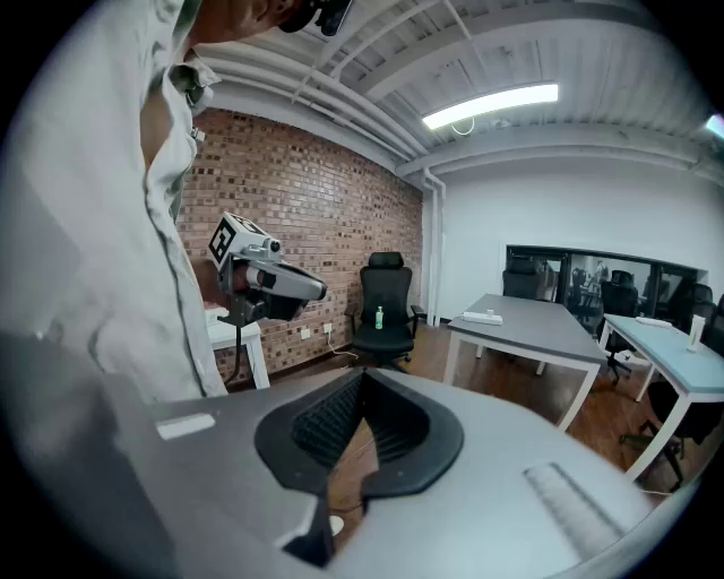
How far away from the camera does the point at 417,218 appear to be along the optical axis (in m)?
2.589

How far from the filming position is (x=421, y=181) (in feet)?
6.932

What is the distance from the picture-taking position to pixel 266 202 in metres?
1.121

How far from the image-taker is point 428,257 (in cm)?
270.1

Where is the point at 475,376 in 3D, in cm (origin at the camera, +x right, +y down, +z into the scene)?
(100.4, 80.2, 128.3)

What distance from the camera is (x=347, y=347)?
1.864m

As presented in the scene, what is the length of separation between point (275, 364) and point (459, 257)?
2598mm

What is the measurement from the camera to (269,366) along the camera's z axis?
4.211 feet

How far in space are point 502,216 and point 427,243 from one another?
120.9 cm

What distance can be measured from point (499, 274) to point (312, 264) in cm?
225.7

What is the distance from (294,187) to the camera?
124.5 cm

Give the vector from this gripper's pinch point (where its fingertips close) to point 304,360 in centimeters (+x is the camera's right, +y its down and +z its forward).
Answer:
(-56.6, 64.5, 140.8)

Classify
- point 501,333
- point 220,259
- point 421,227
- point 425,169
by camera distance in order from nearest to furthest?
point 220,259, point 501,333, point 425,169, point 421,227

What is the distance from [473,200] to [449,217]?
42.1 cm

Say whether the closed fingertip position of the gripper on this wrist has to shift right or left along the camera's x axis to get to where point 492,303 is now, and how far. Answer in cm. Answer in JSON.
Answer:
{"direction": "right", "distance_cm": 101.7}

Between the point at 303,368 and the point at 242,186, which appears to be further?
the point at 303,368

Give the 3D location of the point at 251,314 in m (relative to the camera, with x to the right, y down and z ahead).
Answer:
(-0.151, 0.037, 0.203)

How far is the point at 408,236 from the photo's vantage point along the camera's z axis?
96.69 inches

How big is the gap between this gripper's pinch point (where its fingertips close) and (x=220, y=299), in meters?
0.230

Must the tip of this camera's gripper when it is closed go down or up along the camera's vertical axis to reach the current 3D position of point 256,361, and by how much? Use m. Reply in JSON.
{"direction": "down", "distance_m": 0.321}

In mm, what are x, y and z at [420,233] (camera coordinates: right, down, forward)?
(918, -894, 2675)

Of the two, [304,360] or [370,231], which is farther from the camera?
[370,231]

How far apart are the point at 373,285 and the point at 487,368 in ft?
4.535

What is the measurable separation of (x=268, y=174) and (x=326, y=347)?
1.646 metres

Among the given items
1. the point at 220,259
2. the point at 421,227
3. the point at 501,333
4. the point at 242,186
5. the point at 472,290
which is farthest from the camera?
the point at 421,227

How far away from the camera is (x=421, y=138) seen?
181.7 cm

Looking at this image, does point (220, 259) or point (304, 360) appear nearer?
point (220, 259)
